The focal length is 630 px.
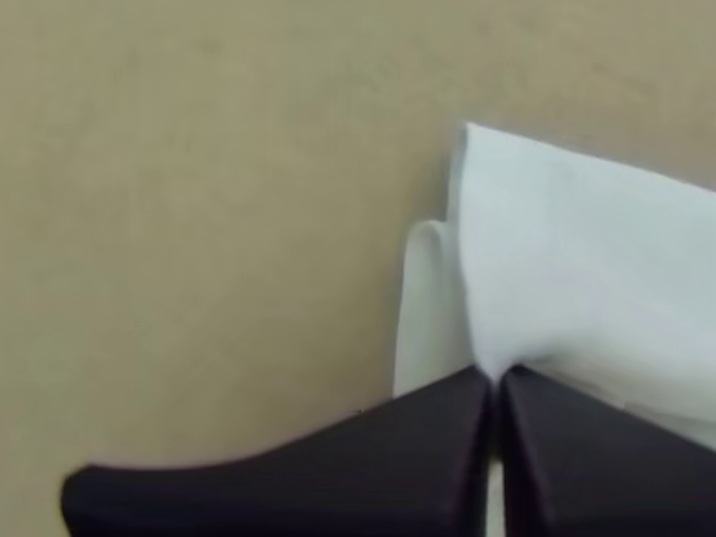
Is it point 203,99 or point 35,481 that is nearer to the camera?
point 35,481

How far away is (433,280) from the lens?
0.564 feet

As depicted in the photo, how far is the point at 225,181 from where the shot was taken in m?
0.18

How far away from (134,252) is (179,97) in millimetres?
49

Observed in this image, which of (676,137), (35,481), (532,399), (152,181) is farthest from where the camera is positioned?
(676,137)

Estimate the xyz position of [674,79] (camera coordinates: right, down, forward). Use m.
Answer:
(0.117, -0.071, 0.206)

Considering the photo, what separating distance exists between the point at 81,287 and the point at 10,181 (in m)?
0.04

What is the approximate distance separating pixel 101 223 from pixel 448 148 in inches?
4.16

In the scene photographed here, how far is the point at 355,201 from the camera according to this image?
18.0 cm

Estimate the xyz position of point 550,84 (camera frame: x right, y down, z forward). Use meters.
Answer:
(0.064, -0.062, 0.198)

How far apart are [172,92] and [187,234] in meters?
0.04

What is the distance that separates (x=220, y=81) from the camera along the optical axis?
0.18 meters

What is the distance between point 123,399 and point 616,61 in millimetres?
196

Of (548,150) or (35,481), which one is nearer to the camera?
(35,481)

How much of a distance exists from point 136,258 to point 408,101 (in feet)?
0.31

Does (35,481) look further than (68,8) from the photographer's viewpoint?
No

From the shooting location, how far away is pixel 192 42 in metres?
0.19

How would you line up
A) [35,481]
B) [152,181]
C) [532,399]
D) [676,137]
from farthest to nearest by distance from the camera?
[676,137], [152,181], [35,481], [532,399]

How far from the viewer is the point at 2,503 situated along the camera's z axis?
0.485 feet

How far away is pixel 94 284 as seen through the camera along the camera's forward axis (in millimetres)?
166

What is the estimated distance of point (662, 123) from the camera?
0.658 feet

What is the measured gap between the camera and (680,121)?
20.2 centimetres

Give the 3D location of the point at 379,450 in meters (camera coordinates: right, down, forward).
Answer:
(0.002, 0.019, 0.066)
